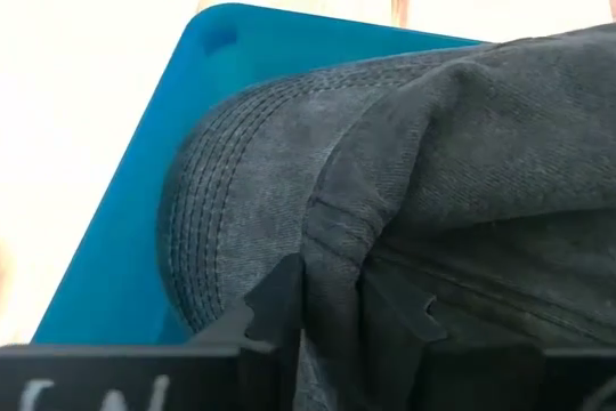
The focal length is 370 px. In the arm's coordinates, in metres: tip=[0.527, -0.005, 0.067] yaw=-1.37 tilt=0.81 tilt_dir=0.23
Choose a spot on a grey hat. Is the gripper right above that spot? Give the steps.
Grey hat: at (334, 234)
Where the gripper would land: (328, 273)
Error right in the picture ≈ 0.001 m
Error up in the picture ≈ 0.004 m
Picture right, in the arm's axes = (cos(yaw), sin(yaw)) = (cos(-1.37), sin(-1.37)) = (0.199, -0.980)
Picture up, in the arm's axes = (-sin(yaw), cos(yaw)) = (0.980, 0.199)
Move = error right × picture right + error up × picture up = 0.001 × (0.199, -0.980) + 0.004 × (0.980, 0.199) = (0.004, 0.000) m
Goal = tip + move = (0.527, -0.005) + (0.004, 0.000) = (0.531, -0.005) m
Length of the move = √(0.004² + 0.000²) = 0.004 m
Lined up (within 0.02 m)? 0.004 < 0.02, so yes
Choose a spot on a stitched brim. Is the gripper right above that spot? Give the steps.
Stitched brim: at (228, 193)
Where the gripper would land: (328, 273)
Error right in the picture ≈ -0.031 m
Error up in the picture ≈ 0.025 m
Picture right, in the arm's axes = (cos(yaw), sin(yaw)) = (cos(-1.37), sin(-1.37)) = (0.199, -0.980)
Picture up, in the arm's axes = (-sin(yaw), cos(yaw)) = (0.980, 0.199)
Move = error right × picture right + error up × picture up = -0.031 × (0.199, -0.980) + 0.025 × (0.980, 0.199) = (0.018, 0.035) m
Goal = tip + move = (0.527, -0.005) + (0.018, 0.035) = (0.545, 0.030) m
Length of the move = √(0.018² + 0.035²) = 0.039 m
Lined up (within 0.02 m)? 0.039 ≥ 0.02, so no
